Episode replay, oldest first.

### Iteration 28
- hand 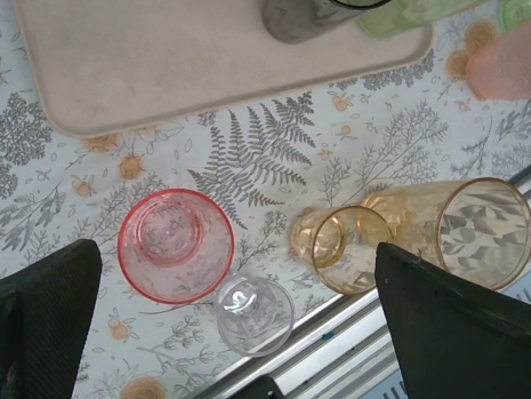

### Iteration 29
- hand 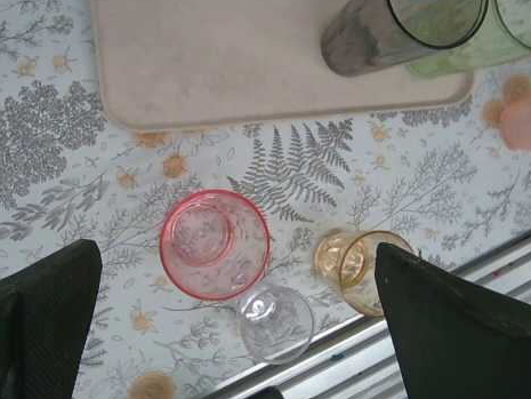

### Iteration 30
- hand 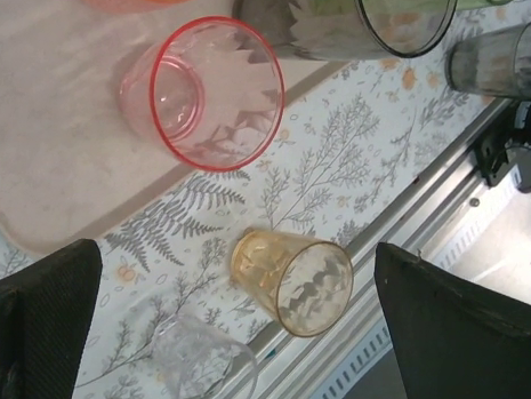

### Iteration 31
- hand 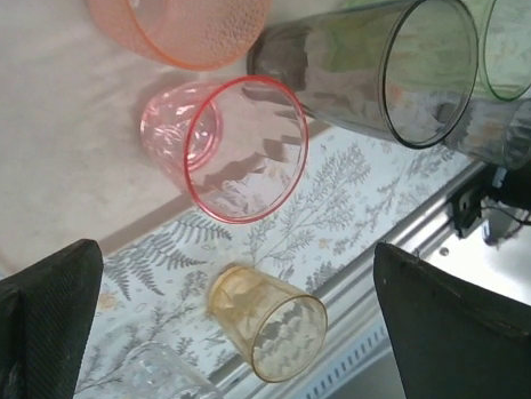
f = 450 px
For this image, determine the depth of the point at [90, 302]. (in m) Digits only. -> 0.133
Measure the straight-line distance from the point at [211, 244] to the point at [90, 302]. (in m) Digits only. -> 0.235
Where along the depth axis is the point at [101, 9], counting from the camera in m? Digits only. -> 0.238
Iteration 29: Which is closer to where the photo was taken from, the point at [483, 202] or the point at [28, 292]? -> point at [28, 292]
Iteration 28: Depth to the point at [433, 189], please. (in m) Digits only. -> 0.353
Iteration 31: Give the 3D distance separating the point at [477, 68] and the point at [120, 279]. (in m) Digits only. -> 0.275
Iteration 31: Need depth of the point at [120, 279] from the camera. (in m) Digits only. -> 0.327
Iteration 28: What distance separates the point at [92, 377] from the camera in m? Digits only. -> 0.391
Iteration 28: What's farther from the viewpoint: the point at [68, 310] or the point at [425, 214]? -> point at [425, 214]
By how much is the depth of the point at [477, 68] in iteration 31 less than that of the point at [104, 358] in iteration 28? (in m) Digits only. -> 0.125
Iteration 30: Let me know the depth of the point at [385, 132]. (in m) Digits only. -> 0.458
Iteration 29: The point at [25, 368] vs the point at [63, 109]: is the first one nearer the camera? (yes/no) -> yes
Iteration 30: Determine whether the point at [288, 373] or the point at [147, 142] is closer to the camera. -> point at [147, 142]
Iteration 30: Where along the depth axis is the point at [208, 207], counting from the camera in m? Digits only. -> 0.356
